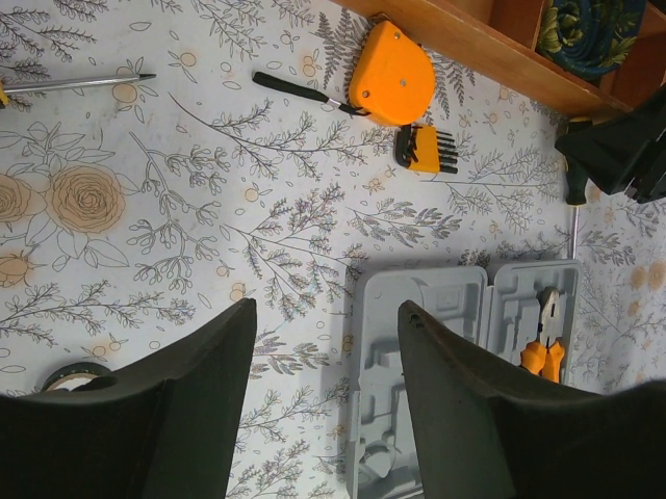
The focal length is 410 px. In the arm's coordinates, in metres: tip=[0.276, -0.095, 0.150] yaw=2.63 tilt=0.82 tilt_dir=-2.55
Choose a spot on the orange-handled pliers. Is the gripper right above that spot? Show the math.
Orange-handled pliers: at (539, 359)
Going straight down, the gripper lands at: (238, 251)
Gap right in the image ≈ 0.277 m
Gap up in the image ≈ -0.118 m
Image right, in the arm's axes = (cos(yaw), sin(yaw)) = (cos(2.63), sin(2.63)) = (-0.872, 0.490)
Image up, in the arm's axes = (-sin(yaw), cos(yaw)) = (-0.490, -0.872)
Move = gap right · image right + gap up · image up = 0.277 · (-0.872, 0.490) + (-0.118) · (-0.490, -0.872) = (-0.184, 0.239) m
New position = tip + move = (0.276, -0.095) + (-0.184, 0.239) = (0.092, 0.144) m
Distance to move = √((-0.184)² + 0.239²) = 0.302 m
Lined up (within 0.02 m)? 0.302 ≥ 0.02, so no
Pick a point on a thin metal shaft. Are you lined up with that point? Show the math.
Thin metal shaft: at (119, 78)
Going straight down, the gripper lands at: (238, 251)
Gap right in the image ≈ -0.065 m
Gap up in the image ≈ 0.103 m
Image right, in the arm's axes = (cos(yaw), sin(yaw)) = (cos(2.63), sin(2.63)) = (-0.872, 0.490)
Image up, in the arm's axes = (-sin(yaw), cos(yaw)) = (-0.490, -0.872)
Move = gap right · image right + gap up · image up = -0.065 · (-0.872, 0.490) + 0.103 · (-0.490, -0.872) = (0.006, -0.122) m
New position = tip + move = (0.276, -0.095) + (0.006, -0.122) = (0.282, -0.217) m
Distance to move = √(0.006² + (-0.122)²) = 0.122 m
Lined up (within 0.02 m)? 0.122 ≥ 0.02, so no
